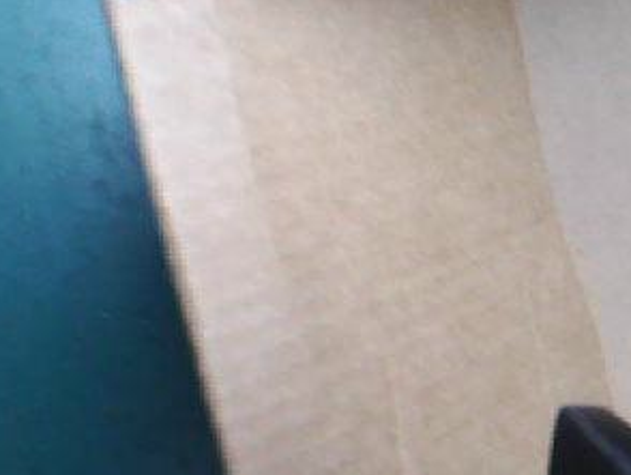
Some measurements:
1. Camera-to-spot at pixel 108,454 range? Answer in a sentence.
The spot at pixel 108,454 sits about 11 inches away.
2. Please report the distance between the lens and the spot at pixel 597,142. Answer in a sentence.
That's 11 inches.
3. How far would I have to move to get from the spot at pixel 108,454 to the spot at pixel 456,44 in a straight line? Tell me briefly.
roughly 5 inches
